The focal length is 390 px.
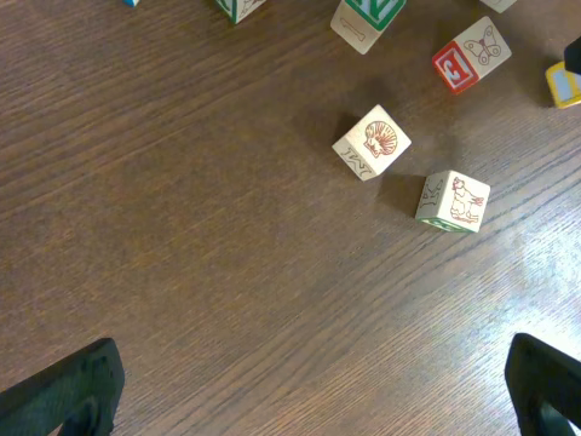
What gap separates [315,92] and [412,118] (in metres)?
0.07

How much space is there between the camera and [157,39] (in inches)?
9.44

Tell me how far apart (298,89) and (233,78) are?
0.04m

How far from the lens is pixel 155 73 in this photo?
0.24 metres

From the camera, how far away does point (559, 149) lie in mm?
275

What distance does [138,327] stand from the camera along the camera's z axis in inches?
9.06

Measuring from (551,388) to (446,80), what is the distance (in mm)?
234

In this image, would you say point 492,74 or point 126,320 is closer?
point 126,320

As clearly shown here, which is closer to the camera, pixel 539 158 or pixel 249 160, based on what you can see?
pixel 249 160

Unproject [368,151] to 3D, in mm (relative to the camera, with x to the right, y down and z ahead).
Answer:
(45, -38, 223)

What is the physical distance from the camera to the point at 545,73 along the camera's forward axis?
0.905ft

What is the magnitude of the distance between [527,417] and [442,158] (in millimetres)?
205

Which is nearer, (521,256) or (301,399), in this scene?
(301,399)

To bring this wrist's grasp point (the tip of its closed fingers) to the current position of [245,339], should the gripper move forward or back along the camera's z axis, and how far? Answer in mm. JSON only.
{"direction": "forward", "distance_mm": 143}

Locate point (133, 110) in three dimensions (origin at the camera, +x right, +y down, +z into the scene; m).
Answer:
(-0.091, -0.063, 0.236)

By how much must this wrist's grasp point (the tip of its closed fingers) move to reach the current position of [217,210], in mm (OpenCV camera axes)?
(-49, -39, 144)

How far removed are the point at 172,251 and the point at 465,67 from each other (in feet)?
0.70

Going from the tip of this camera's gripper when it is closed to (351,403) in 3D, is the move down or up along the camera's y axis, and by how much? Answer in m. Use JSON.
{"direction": "down", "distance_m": 0.083}

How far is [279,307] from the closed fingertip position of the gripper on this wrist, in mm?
148

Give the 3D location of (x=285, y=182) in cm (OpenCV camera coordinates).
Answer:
(-0.3, -2.2, 24.6)

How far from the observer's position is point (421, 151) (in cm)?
25.9

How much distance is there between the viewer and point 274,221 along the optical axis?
244mm

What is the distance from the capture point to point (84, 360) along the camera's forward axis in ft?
0.27

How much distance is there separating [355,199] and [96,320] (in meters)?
0.17

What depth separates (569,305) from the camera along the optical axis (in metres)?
0.27
